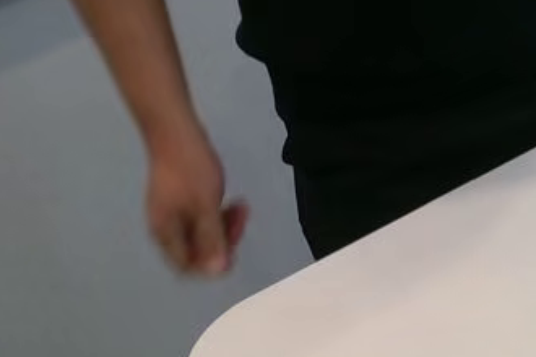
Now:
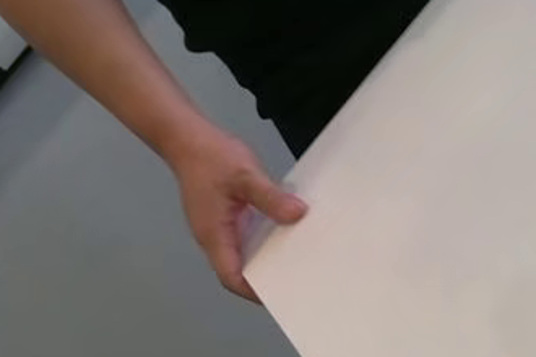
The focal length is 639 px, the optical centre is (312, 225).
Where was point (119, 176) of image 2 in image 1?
[89, 132]
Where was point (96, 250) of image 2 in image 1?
[31, 198]
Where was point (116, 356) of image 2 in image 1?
[3, 314]
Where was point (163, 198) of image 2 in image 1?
[125, 174]
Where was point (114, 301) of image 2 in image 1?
[26, 257]
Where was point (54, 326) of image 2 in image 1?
out of view
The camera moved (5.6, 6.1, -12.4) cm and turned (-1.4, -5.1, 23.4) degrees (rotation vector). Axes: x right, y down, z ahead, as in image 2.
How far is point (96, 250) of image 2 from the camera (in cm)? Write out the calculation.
Same point in image 1: (31, 198)
Lens distortion: small
Without the rotation = (31, 198) rotated by (1.4, 5.1, -23.4) degrees = (104, 283)
Shift in y = 283 - 250 = 33 px
Pixels from centre = 283 - 225 = 58 px
Depth = (focal length * move down - pixels from centre * move ahead) / shift = (639 * 6.1 - 58 * (-12.4)) / 33 = (3897.9 - (-719.2)) / 33 = 4617.1 / 33 = 139.9 cm
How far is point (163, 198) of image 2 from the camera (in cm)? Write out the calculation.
Same point in image 1: (125, 174)
Lens distortion: small
Without the rotation = (125, 174) rotated by (1.4, 5.1, -23.4) degrees = (176, 226)
Shift in y = 226 - 198 = 28 px
Pixels from centre = 226 - 225 = 1 px
Depth = (focal length * move down - pixels from centre * move ahead) / shift = (639 * 6.1 - 1 * (-12.4)) / 28 = (3897.9 - (-12.4)) / 28 = 3910.3 / 28 = 139.7 cm
